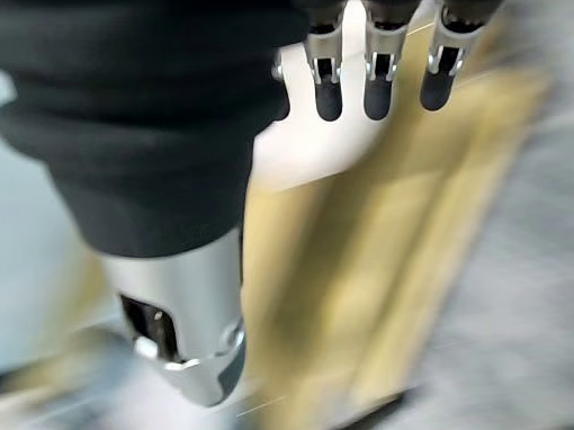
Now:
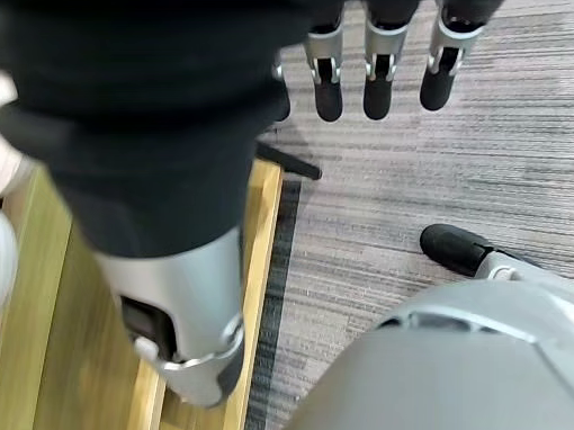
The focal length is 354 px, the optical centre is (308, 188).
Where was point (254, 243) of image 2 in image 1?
[446, 184]
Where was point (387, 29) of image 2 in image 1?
on the gripper
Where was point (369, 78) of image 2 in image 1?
on the gripper
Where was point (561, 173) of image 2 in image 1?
out of view
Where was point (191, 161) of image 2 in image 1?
on the gripper
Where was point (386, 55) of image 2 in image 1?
on the gripper
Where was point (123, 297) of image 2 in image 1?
on the gripper
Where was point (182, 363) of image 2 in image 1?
on the gripper
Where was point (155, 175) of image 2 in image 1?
on the gripper
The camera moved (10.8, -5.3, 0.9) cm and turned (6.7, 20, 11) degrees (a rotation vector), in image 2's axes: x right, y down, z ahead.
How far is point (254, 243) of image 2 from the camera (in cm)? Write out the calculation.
Match in image 1: (446, 184)
Lens distortion: small
Without the rotation = (446, 184) rotated by (-6.7, -20, -11) degrees = (318, 211)
Shift in x = 318 - 254 = 64 px
Pixels from centre = 318 - 308 = 10 px
Depth = (focal length * move right - pixels from centre * move ahead) / shift = (354 * 10.8 - 10 * 0.9) / 64 = (3823.2 - 9) / 64 = 3814.2 / 64 = 59.6 cm
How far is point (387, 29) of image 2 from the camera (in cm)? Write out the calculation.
Match in image 1: it moves with the camera, so can't triangulate
Depth: about 12.0 cm
